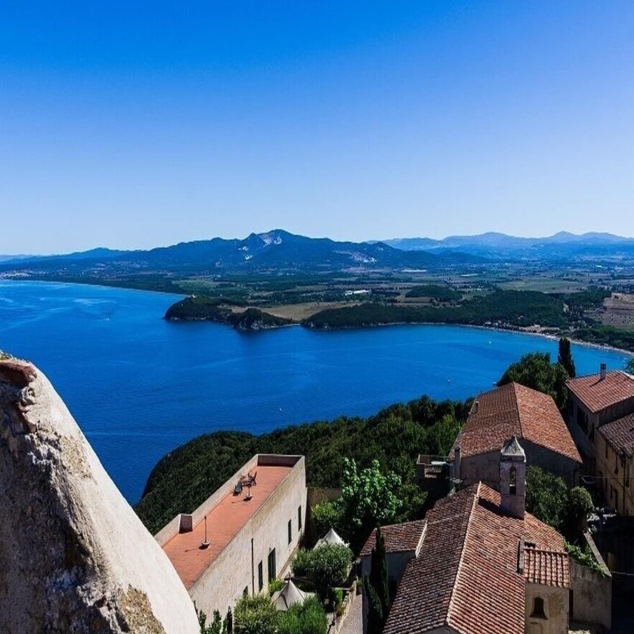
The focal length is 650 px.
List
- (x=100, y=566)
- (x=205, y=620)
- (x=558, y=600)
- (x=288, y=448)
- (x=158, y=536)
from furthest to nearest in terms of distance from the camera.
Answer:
1. (x=288, y=448)
2. (x=158, y=536)
3. (x=558, y=600)
4. (x=205, y=620)
5. (x=100, y=566)

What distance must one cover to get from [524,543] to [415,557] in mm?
3186

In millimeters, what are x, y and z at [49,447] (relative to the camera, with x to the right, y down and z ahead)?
(-1848, 910, 4587)

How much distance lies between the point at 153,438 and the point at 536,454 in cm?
6036

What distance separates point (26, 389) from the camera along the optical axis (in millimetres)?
4731

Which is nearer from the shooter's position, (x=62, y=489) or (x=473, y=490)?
(x=62, y=489)

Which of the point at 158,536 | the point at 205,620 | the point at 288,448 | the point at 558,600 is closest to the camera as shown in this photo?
the point at 205,620

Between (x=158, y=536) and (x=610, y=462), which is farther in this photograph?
(x=610, y=462)

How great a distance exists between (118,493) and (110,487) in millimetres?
164

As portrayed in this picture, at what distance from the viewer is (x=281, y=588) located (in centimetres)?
2080

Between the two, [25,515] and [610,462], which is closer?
[25,515]

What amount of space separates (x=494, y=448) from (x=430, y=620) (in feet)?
36.8

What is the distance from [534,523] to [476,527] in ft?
10.0

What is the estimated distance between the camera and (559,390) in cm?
3999

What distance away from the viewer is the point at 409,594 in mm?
15376

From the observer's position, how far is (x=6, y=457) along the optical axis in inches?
183

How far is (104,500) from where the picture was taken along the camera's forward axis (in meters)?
4.76

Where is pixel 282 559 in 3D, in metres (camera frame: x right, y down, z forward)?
(-1.27, 9.17, 24.33)

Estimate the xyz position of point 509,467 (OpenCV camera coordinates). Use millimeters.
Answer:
(5824, 4581, 19303)

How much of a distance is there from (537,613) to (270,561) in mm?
9986

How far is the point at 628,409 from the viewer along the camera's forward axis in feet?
98.6

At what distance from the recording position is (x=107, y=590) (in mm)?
4411

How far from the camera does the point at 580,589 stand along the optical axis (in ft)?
61.3
